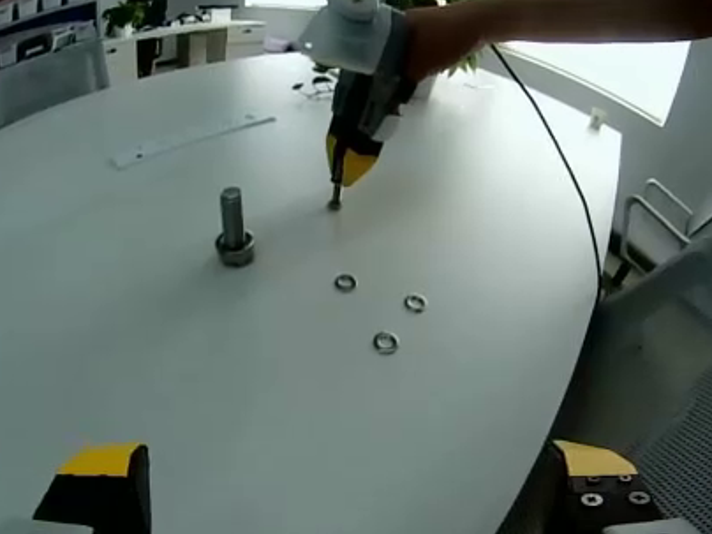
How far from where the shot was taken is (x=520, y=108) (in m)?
1.094

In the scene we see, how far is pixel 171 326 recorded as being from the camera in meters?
0.252

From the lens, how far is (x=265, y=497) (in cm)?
17.3

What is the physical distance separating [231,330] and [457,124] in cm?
69.1

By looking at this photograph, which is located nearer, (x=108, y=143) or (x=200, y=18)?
(x=108, y=143)

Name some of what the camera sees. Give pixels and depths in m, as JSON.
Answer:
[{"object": "large upright bolt", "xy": [231, 226], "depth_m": 0.293}, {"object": "small bolt", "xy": [335, 198], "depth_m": 0.400}]

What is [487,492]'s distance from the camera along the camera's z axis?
19.1 cm

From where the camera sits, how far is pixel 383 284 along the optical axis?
0.321 meters

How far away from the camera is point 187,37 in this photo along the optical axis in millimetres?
2715

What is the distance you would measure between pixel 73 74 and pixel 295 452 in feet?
3.674

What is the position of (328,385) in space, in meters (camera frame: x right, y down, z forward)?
(-0.018, 0.078, 0.238)

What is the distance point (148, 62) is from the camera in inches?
109.80

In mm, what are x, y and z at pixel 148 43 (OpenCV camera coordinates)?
(-1935, -2190, 2693)

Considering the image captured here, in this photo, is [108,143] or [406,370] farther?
[108,143]

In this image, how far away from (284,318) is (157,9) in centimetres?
392.6

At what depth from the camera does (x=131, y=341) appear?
9.23 inches

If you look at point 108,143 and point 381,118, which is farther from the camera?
point 108,143

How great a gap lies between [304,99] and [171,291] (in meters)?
0.590
